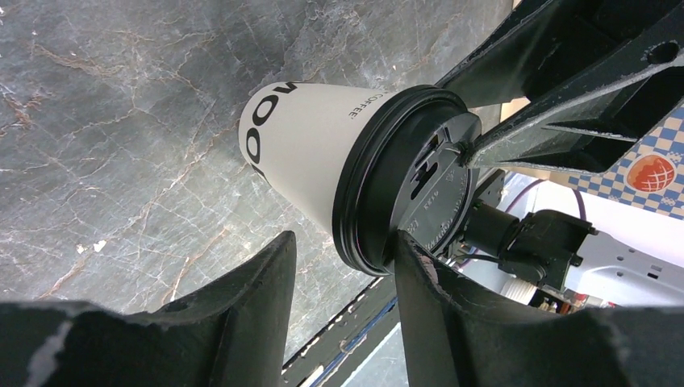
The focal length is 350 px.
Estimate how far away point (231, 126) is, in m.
0.202
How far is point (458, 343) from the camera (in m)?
0.061
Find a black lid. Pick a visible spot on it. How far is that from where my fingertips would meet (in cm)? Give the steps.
Where the fingertips would meet: at (343, 238), depth ≈ 14.9 cm
Black lid: at (405, 185), depth ≈ 12.8 cm
Ahead = object depth - fingertip depth = 12.8 - 14.9 = -2.1 cm
Right of the fingertips ≈ 2.3 cm
Down from the fingertips ≈ -2.2 cm
Straight-line distance = √(ahead² + right² + down²) = √((-2.1)² + 2.3² + (-2.2)²) = 3.8 cm
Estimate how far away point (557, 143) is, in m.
0.172
